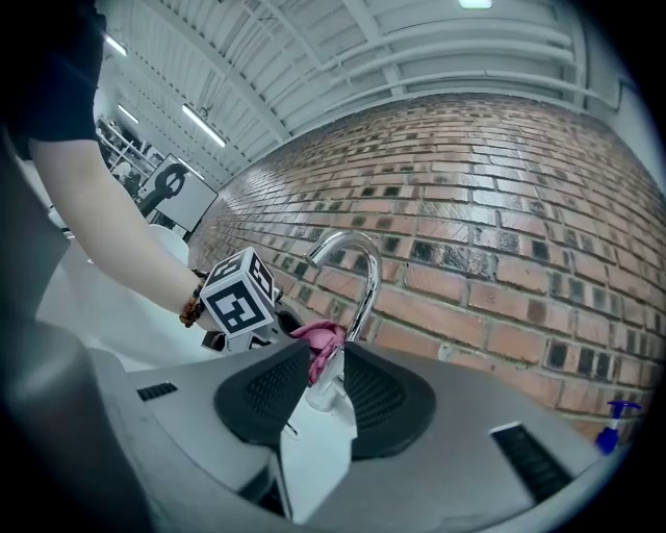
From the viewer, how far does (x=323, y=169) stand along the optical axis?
2.323 feet

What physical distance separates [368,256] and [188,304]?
0.251m

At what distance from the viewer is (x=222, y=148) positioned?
2793 millimetres

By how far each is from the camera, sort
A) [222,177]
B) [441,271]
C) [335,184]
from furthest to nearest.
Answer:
[222,177] → [335,184] → [441,271]

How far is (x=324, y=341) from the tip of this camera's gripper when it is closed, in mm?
150

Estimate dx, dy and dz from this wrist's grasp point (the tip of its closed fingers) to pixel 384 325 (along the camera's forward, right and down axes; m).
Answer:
(0.170, 0.111, 0.061)

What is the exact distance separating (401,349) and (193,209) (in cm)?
347.3

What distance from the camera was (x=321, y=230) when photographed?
1.613 feet

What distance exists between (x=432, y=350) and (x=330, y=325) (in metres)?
0.180

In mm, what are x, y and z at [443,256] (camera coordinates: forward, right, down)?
(272, 228, -17)

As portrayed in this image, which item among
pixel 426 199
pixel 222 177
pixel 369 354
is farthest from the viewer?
pixel 222 177

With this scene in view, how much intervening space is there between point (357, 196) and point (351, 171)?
0.177 meters

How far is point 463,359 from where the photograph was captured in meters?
0.182

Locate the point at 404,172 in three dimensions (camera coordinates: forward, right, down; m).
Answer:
(0.427, 0.237, -0.294)

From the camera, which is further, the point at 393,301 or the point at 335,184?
the point at 335,184

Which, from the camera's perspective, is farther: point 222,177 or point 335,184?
point 222,177

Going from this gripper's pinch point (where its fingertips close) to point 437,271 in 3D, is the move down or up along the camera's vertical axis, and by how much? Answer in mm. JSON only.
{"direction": "up", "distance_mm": 41}

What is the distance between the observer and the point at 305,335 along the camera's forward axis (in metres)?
0.244

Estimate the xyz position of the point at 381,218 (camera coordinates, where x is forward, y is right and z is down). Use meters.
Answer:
(0.393, 0.137, -0.124)

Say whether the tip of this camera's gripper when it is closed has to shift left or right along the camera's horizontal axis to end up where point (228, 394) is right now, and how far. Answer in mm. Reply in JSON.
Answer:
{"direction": "left", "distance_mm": 33}

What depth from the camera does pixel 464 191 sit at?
29.8 cm

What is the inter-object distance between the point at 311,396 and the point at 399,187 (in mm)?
536

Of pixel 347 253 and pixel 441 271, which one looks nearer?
pixel 441 271

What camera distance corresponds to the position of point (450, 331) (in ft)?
0.700

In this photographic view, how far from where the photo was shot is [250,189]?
1.311m

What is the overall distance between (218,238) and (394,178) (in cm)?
133.7

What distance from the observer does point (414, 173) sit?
0.404 meters
